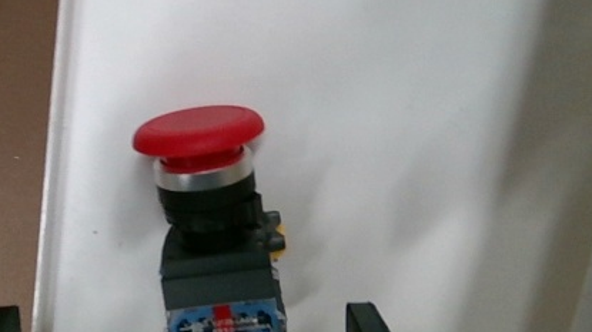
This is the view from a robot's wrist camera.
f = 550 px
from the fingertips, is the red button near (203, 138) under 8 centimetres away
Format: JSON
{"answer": true}
